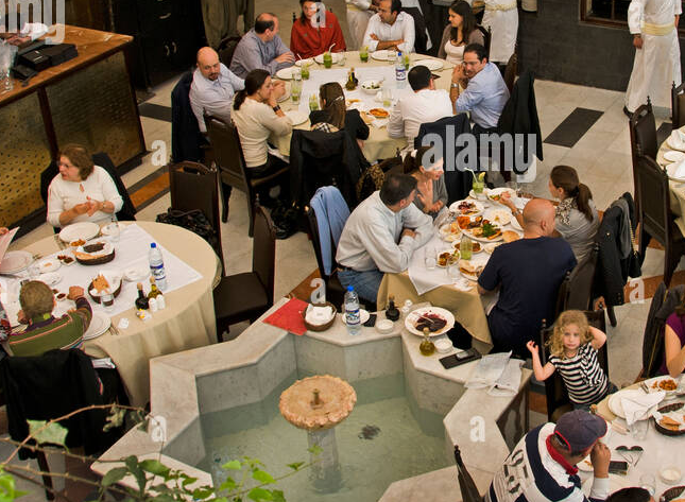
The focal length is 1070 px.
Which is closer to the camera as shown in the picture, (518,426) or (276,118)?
(518,426)

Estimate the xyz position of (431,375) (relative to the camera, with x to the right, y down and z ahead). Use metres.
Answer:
(0.51, 0.71, 6.08)

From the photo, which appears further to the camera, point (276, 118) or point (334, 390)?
point (276, 118)

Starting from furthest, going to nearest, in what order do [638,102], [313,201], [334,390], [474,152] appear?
[638,102] → [474,152] → [313,201] → [334,390]

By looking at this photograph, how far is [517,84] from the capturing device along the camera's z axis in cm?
869

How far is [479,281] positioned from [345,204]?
1268mm

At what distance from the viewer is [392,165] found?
8.43 metres

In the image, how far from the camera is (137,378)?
6.66 meters

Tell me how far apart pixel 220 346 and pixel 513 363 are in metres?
1.76

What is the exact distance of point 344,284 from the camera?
7.03 meters

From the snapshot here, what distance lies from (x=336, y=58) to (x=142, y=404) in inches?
175

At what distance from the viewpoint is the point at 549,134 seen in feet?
33.9

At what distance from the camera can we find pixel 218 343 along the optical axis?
6.78m

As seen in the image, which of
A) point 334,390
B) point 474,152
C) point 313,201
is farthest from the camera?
point 474,152

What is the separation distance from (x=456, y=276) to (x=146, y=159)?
491 centimetres

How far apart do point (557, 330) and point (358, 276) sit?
1.78m

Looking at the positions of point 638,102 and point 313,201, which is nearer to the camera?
point 313,201

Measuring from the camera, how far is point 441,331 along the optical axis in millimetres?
6328

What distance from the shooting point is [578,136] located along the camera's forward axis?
33.5 ft

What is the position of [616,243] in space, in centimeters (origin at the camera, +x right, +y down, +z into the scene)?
(171, -4, 652)

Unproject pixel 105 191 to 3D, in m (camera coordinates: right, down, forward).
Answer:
(-1.63, -0.42, 7.67)

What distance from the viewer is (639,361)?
707 cm

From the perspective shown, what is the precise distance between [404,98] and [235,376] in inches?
117
